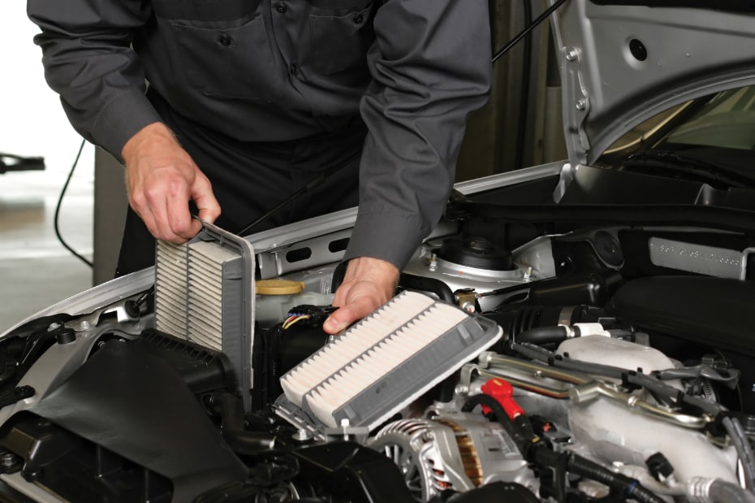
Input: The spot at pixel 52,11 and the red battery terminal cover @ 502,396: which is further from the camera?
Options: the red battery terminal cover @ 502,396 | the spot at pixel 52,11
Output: the spot at pixel 52,11
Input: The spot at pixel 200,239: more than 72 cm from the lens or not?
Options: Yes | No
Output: Yes
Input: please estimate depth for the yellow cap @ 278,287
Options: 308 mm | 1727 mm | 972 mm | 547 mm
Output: 1727 mm
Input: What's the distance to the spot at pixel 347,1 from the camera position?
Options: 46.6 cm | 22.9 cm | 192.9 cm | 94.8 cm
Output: 192.9 cm
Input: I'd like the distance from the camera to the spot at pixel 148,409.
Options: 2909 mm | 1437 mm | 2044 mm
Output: 1437 mm
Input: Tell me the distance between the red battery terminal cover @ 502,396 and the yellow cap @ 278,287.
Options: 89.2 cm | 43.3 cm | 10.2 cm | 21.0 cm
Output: 43.3 cm
